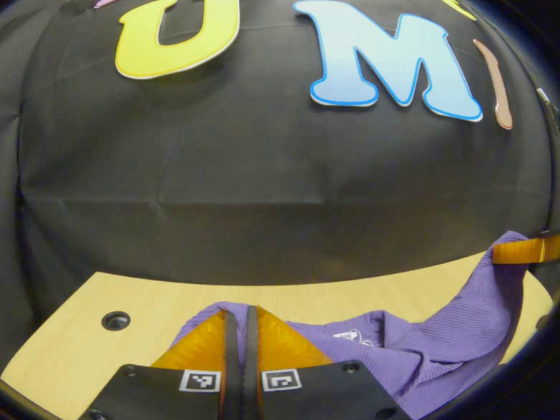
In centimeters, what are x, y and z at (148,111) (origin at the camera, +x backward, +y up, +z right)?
(-35.0, 22.0, -24.7)

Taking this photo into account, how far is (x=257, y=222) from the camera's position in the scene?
1.341 ft

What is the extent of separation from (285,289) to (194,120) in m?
0.396

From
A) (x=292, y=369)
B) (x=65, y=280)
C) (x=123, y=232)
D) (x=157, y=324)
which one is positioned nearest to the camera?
(x=292, y=369)

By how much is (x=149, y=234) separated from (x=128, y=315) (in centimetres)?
19.8

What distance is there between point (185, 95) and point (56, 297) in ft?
3.185

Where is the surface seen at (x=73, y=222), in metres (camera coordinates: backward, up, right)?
(-0.418, -0.043, -0.535)

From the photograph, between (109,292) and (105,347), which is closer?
(105,347)

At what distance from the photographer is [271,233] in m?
0.416

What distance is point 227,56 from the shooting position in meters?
0.328

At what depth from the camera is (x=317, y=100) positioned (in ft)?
1.157

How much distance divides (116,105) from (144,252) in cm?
37.7

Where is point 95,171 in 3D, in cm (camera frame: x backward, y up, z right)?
(-37.9, 9.7, -40.4)

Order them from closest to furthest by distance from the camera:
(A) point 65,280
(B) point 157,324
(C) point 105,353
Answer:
(C) point 105,353 < (B) point 157,324 < (A) point 65,280

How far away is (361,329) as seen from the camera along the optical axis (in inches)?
11.65

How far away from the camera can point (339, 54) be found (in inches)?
12.82

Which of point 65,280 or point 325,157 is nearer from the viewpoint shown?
point 325,157

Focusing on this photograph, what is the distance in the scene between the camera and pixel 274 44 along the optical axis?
1.058ft

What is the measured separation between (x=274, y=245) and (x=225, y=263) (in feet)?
0.356

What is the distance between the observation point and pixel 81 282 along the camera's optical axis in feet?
1.634

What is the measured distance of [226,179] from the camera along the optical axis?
0.387 meters

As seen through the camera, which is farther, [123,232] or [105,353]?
[123,232]

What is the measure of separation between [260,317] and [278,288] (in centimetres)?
31.8
